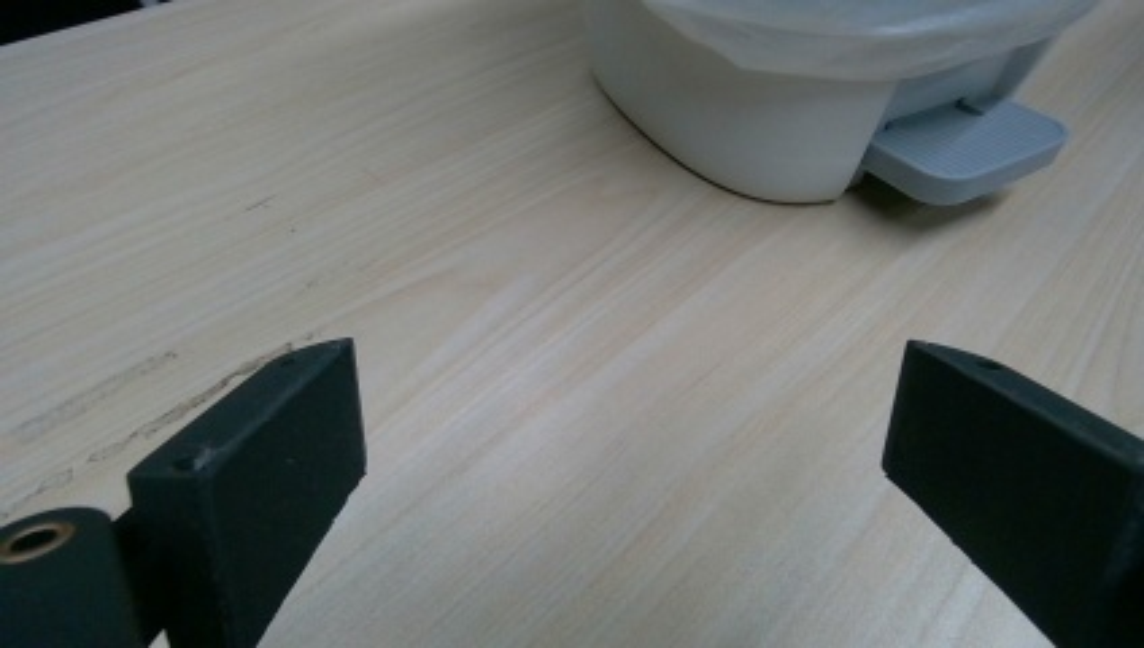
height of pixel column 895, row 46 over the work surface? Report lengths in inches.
It's 2.8 inches up.
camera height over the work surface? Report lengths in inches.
It's 5.8 inches up.
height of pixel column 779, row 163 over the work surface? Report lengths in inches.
Its height is 0.8 inches.
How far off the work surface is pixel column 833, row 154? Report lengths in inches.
Its height is 1.0 inches.
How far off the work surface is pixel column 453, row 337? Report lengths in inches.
It's 0.0 inches up.
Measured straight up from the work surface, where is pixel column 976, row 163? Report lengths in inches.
It's 1.2 inches up.
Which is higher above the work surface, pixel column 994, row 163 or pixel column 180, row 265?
Pixel column 994, row 163 is higher.
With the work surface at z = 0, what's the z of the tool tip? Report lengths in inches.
The drop is 2.2 inches.
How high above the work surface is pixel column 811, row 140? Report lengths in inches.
It's 1.2 inches up.
